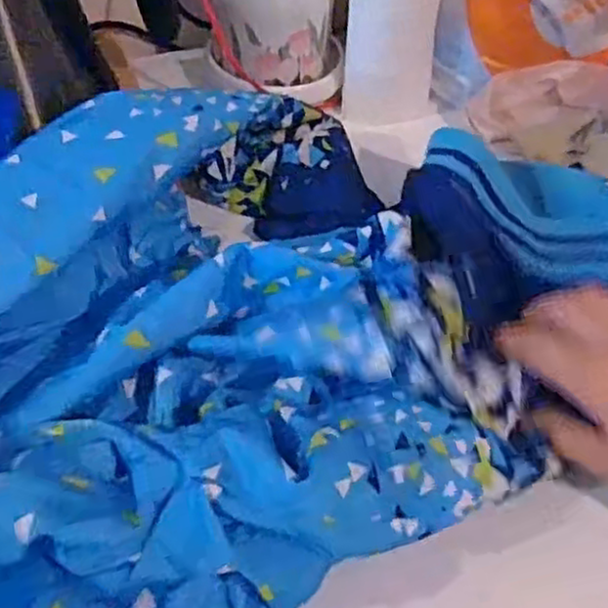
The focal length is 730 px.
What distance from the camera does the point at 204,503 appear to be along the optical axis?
0.31 m

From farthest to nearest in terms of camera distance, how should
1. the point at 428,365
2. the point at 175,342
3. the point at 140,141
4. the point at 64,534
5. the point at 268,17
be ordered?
the point at 268,17
the point at 140,141
the point at 175,342
the point at 428,365
the point at 64,534

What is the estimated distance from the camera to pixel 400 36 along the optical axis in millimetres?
557

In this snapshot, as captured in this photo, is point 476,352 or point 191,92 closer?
point 476,352

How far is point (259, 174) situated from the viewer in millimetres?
501

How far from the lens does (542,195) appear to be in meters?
0.47

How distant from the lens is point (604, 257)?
44.7 cm

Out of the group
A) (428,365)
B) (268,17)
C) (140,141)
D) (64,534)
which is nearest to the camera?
(64,534)

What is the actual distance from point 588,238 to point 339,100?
0.810 ft

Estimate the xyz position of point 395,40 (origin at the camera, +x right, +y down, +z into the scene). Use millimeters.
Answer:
(74, -214, 559)

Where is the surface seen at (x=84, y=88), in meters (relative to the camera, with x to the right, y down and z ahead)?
(-0.160, -0.160, 0.526)

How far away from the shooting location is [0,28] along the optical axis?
0.47 meters

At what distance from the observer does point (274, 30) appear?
539 mm

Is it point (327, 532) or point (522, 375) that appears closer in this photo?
point (327, 532)

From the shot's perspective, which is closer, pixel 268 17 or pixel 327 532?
pixel 327 532

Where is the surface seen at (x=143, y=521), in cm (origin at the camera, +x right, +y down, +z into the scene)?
(-6.3, 8.5, 31.5)

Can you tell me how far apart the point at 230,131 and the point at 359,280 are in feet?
0.48

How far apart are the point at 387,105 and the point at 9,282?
339 mm

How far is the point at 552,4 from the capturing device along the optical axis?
0.52m

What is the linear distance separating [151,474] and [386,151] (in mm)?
395

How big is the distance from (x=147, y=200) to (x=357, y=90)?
228mm

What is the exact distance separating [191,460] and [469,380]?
0.457ft

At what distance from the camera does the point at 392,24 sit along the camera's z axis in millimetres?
546
